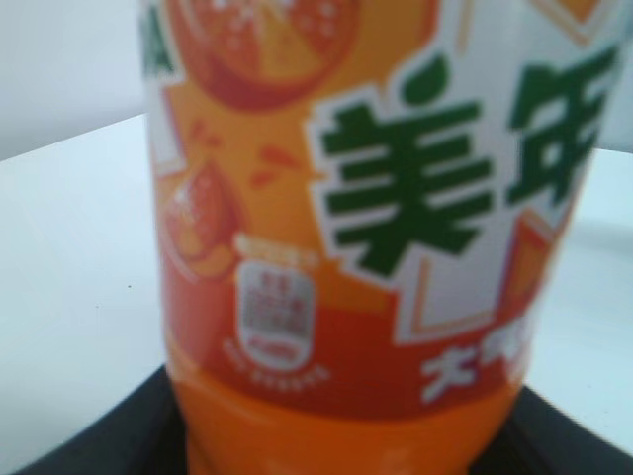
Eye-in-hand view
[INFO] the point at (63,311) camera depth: 0.289 metres
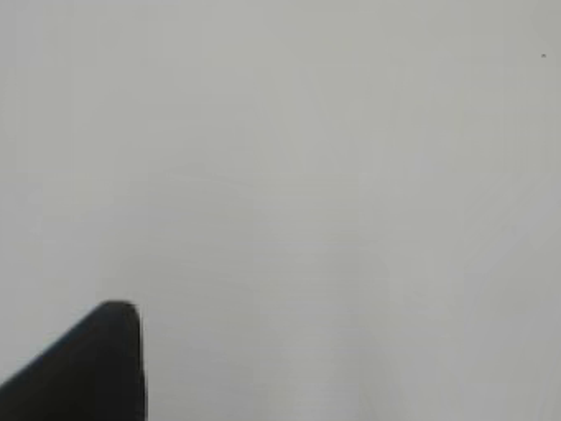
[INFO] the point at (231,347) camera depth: 0.384 metres
